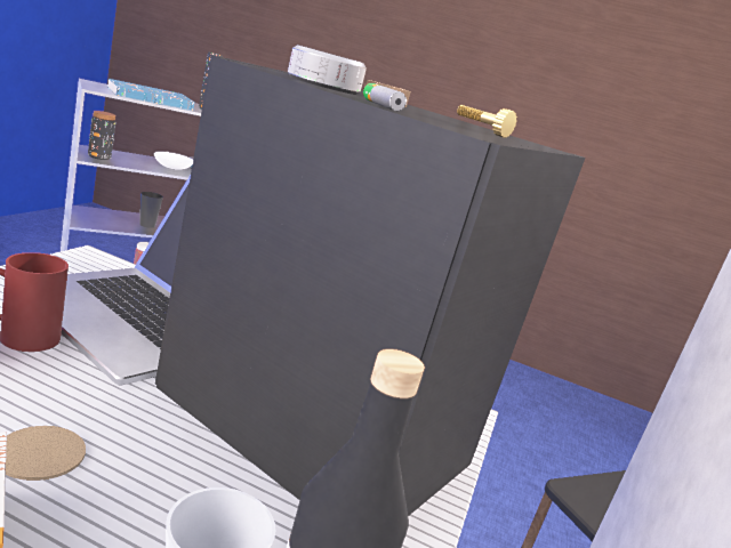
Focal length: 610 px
| the can at (326, 70) distance from lens | 655 millimeters |
| the can at (326, 70) ↔ the coaster at (42, 452) distance | 505 millimeters |
| the battery at (385, 96) camera range | 597 millimeters |
| the coaster at (42, 452) distance from viewpoint | 646 millimeters |
| depth of pixel (157, 383) | 816 millimeters |
| farther object (pixel (306, 216) | pixel (163, 435)) | pixel (163, 435) |
